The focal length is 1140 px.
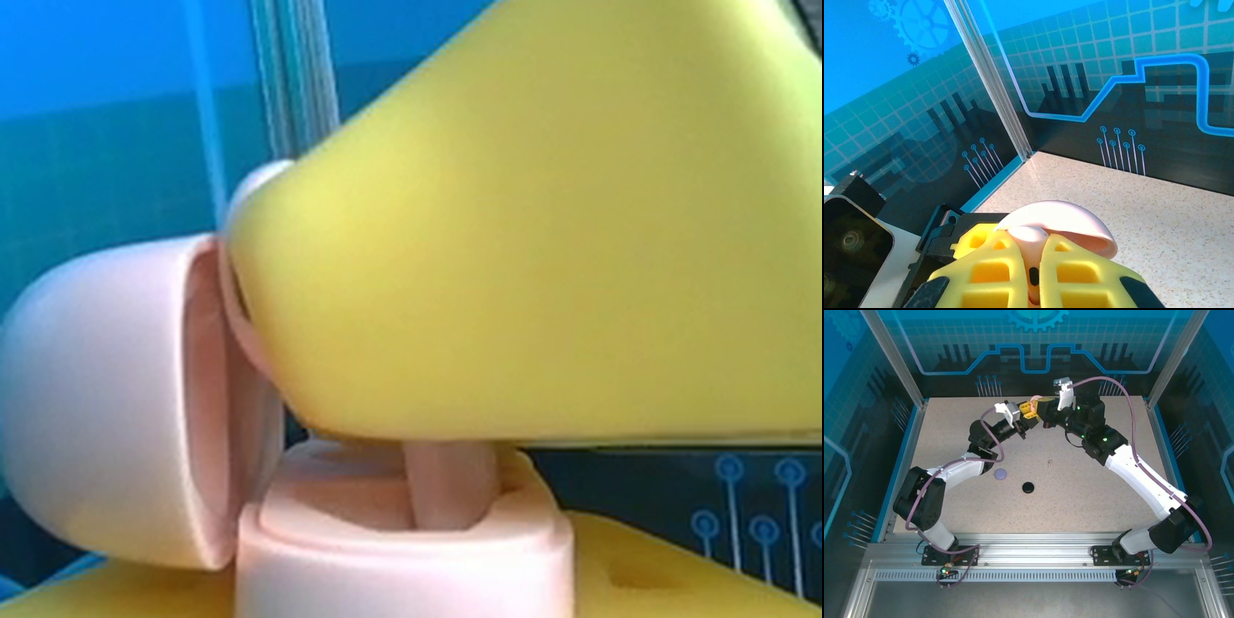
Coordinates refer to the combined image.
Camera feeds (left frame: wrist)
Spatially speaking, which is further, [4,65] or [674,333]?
[4,65]

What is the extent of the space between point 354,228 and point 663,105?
0.02 metres

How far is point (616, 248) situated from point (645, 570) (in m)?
0.03

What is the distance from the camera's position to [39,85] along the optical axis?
60.7 centimetres

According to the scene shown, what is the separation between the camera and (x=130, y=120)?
0.67m

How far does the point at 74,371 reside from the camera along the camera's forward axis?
7.2cm

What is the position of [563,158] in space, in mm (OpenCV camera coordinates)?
(8, -8, 62)

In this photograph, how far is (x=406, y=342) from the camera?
68 millimetres

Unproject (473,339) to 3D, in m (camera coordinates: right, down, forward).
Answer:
(0.004, 0.002, 0.066)

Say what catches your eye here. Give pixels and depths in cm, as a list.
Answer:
- lid (112, 406): 7.1 cm

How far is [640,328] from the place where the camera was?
62 millimetres

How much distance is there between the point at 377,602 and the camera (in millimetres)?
62

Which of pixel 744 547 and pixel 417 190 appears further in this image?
pixel 744 547

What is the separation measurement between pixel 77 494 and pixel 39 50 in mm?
584

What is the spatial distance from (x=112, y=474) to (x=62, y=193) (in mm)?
585

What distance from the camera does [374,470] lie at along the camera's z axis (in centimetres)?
7.7

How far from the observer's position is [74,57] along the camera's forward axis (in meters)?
0.63
